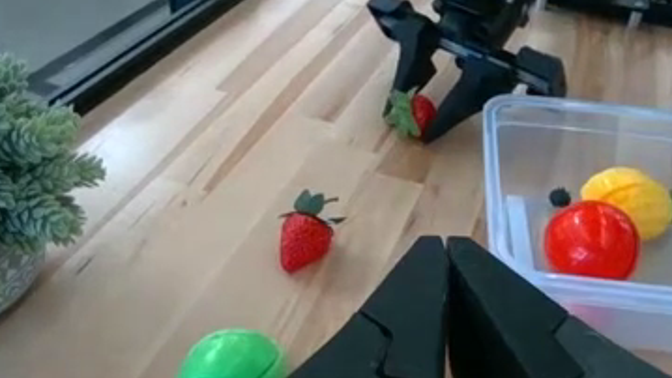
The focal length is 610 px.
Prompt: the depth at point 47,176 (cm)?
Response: It's roughly 30.0 cm from the lens.

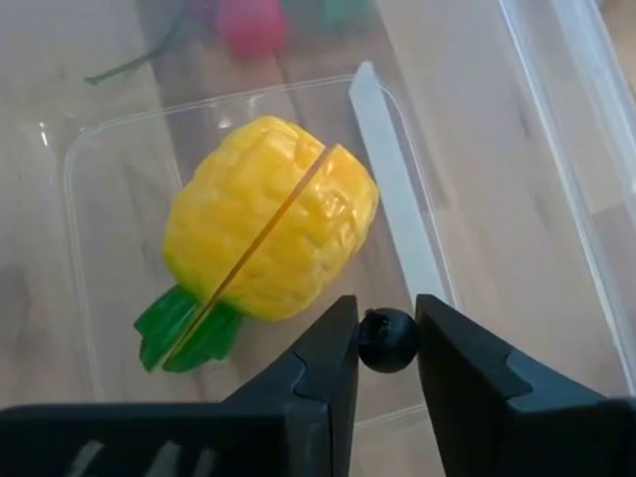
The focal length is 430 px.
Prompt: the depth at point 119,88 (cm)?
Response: It's roughly 15.8 cm from the lens.

